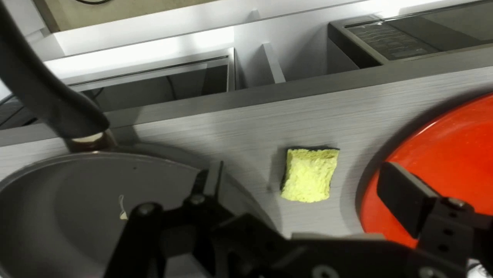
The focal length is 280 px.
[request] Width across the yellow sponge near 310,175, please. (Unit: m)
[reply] Approximately 0.051 meters
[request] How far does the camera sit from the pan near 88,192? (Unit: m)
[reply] Approximately 0.320 meters
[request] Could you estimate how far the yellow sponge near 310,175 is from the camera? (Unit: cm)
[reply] Approximately 29.3 centimeters
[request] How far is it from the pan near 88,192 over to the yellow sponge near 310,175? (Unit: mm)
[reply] Approximately 248 millimeters
